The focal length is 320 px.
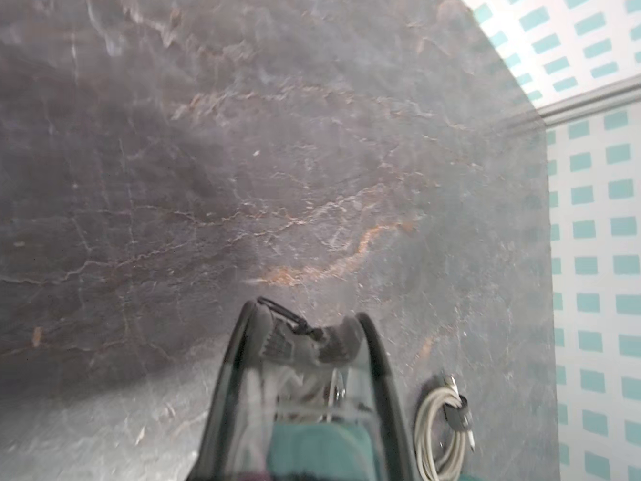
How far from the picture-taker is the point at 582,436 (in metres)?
0.563

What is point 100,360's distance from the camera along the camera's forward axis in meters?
0.116

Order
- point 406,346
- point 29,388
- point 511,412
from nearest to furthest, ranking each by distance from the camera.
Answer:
point 29,388
point 406,346
point 511,412

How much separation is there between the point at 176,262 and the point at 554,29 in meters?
0.607

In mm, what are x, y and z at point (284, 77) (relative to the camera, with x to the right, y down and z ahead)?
(-22, -92, 193)

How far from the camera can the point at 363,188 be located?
238 mm

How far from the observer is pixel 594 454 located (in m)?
0.549

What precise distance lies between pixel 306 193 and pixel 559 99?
0.670 meters

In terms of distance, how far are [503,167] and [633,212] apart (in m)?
0.296

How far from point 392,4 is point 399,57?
4.3 cm

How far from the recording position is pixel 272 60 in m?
0.186

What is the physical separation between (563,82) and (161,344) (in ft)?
2.417

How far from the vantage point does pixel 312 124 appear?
0.676 feet

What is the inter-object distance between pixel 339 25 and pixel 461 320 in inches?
10.75

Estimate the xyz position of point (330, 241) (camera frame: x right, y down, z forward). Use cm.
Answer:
(0.5, 0.1, 21.0)

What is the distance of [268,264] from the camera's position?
17.4 centimetres

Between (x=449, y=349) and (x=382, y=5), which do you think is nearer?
(x=382, y=5)

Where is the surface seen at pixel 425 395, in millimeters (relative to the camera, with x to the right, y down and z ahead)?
(87, 123, 278)

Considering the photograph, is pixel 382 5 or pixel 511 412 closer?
pixel 382 5

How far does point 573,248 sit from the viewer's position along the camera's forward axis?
619mm

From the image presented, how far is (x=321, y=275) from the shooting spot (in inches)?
7.93

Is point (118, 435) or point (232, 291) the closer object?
point (118, 435)

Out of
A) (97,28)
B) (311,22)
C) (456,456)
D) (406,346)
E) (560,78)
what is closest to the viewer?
(97,28)
